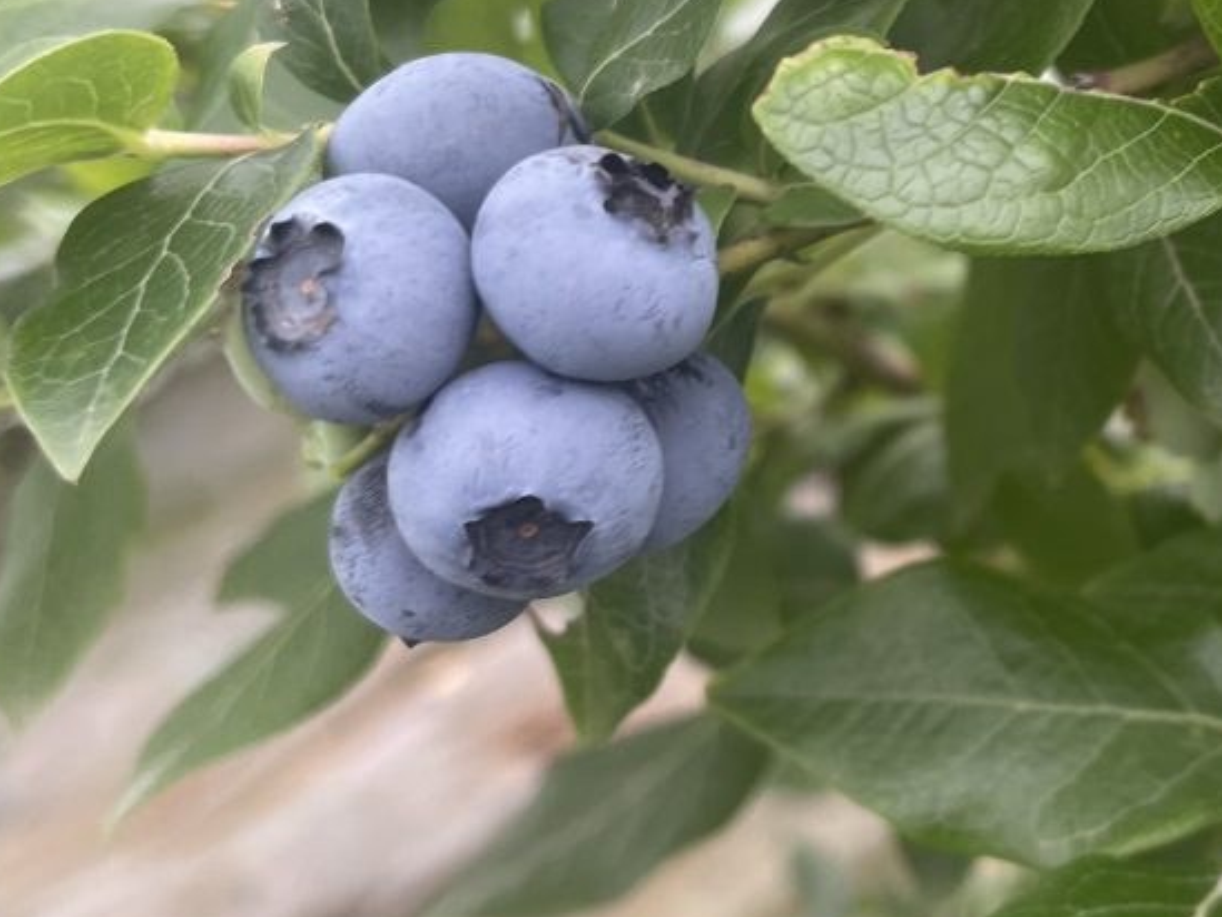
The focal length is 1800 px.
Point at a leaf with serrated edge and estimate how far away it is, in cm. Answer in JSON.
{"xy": [1016, 715], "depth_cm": 14.8}
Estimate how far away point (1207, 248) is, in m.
0.14
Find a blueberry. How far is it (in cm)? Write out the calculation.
Pixel: (526, 481)
Edges: (390, 486), (659, 477)
Apparent size = √((659 − 390)² + (486 − 477)²) = 269 px
Real size ≈ 1.5 cm
Depth = focal length × real size / apparent size = 1800 × 1.5 / 269 = 10.0 cm
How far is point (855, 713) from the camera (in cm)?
14.9
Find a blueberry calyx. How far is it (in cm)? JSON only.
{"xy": [294, 281], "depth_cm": 10.3}
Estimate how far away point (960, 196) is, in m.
0.10
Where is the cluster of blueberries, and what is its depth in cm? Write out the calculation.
Pixel: (550, 290)
Edges: (426, 58), (559, 593)
Apparent size = √((559 − 426)² + (593 − 58)²) = 551 px
Real size ≈ 3.2 cm
Depth = focal length × real size / apparent size = 1800 × 3.2 / 551 = 10.5 cm
